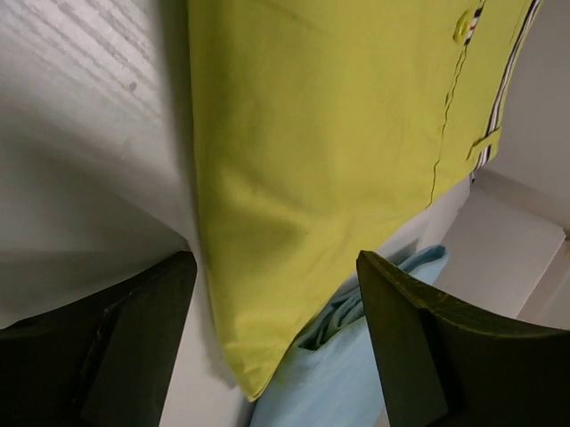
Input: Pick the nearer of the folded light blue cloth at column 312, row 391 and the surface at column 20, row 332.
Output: The surface at column 20, row 332 is closer to the camera.
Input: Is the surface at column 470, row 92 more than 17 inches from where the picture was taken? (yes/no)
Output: no
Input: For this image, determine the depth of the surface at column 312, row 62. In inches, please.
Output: Around 4 inches.
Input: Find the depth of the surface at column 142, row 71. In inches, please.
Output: It's roughly 4 inches from the lens.
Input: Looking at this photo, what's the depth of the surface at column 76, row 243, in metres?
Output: Roughly 0.11 metres.
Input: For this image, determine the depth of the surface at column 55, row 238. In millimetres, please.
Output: 104 millimetres from the camera.
